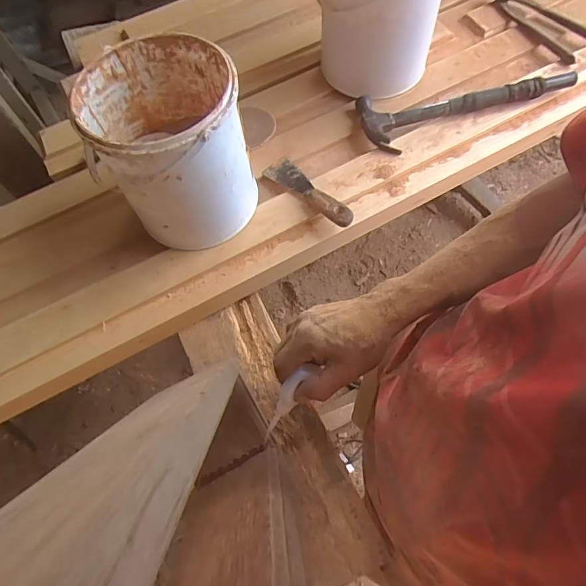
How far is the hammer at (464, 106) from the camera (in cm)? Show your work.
Edges: (354, 107), (577, 80)
Physical span across the view ≈ 35.5 cm
Span in pixels = √((577 − 354)² + (107 − 80)²) = 225 px
Focal length ≈ 410 px
Distance = focal length × physical span ÷ span in pixels = 410 × 35.5 ÷ 225 = 64.7 cm
